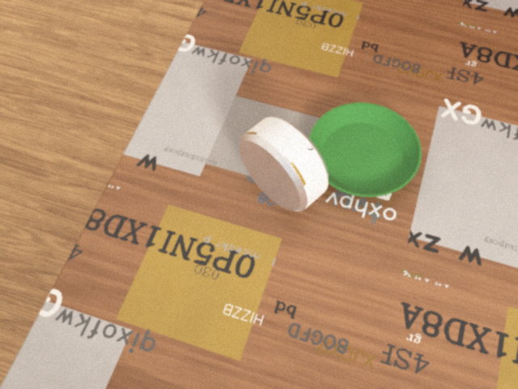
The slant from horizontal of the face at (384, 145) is 0 degrees.
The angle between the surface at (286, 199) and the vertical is 0 degrees.
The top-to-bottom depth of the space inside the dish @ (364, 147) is 1.4 cm.
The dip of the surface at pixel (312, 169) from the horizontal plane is 50 degrees.
